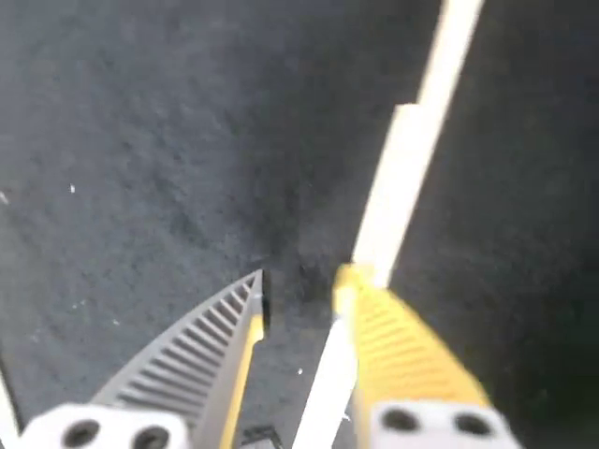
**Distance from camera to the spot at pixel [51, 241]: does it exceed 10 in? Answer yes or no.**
no

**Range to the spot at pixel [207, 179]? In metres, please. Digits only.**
0.135

